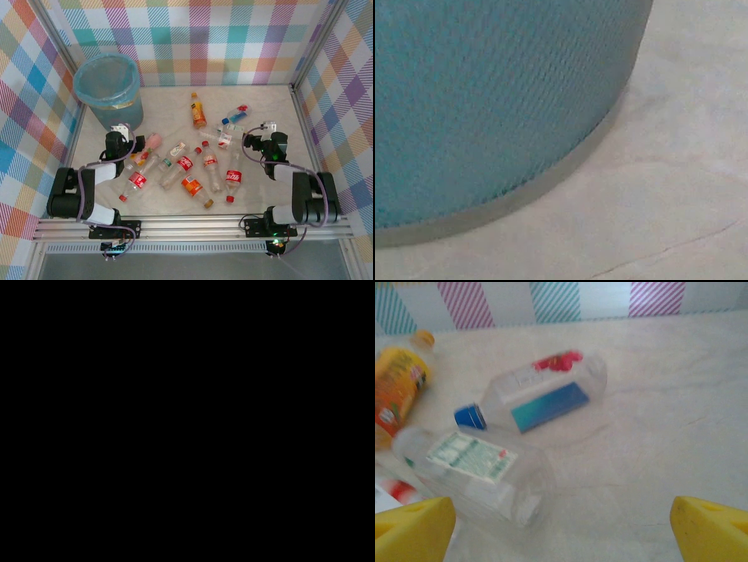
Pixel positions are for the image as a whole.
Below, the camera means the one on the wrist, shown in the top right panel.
The estimated depth of the spot at pixel (701, 249) from the camera is 179 mm.
The spot at pixel (495, 113) lies at roughly 142 mm from the camera.
In this image, the depth of the spot at pixel (595, 221) is roughly 186 mm.
From the lens, the spot at pixel (719, 204) is about 191 mm away.
The camera sees the spot at pixel (674, 108) at a depth of 221 mm.
From the lens, the spot at pixel (729, 206) is about 190 mm away.
From the lens, the spot at pixel (472, 276) is about 172 mm away.
